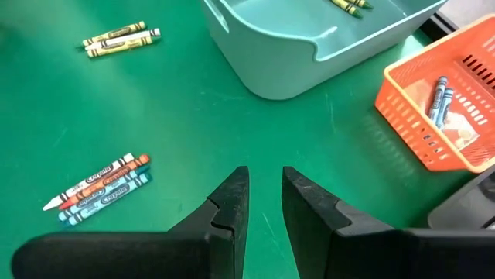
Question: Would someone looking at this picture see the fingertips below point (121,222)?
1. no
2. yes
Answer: 1

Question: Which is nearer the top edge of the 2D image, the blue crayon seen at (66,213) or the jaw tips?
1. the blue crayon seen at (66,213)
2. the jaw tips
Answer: 2

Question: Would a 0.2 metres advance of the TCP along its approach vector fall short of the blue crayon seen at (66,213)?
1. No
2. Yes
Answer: 1

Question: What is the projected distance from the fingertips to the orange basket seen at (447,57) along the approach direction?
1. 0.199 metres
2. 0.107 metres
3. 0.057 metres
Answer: 1

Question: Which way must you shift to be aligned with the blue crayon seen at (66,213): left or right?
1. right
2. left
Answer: 2

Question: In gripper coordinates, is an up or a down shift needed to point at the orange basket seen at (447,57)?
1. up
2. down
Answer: 1

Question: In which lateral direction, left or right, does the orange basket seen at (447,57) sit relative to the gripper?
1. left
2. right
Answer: 2

